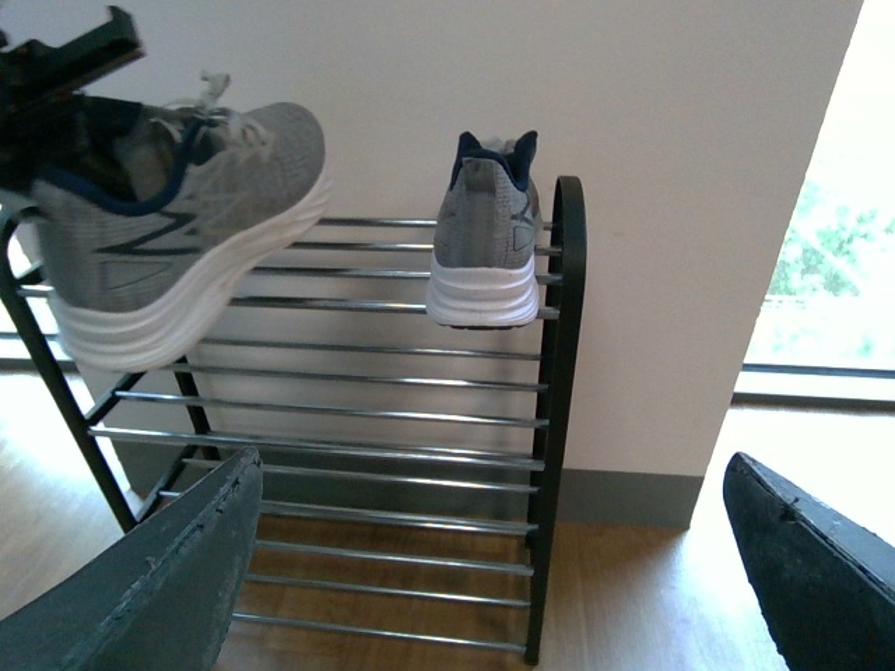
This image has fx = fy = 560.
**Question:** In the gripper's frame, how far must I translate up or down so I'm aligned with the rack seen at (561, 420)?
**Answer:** 233 mm down

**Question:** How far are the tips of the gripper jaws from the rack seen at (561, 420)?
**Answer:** 400 mm

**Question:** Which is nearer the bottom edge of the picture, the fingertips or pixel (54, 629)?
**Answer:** pixel (54, 629)

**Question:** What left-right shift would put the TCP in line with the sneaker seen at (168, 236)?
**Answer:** 162 mm left

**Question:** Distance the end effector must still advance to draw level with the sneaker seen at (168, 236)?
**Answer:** 215 mm

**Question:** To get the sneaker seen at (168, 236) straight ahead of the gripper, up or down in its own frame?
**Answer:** down

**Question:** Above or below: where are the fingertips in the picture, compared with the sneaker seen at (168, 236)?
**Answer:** below

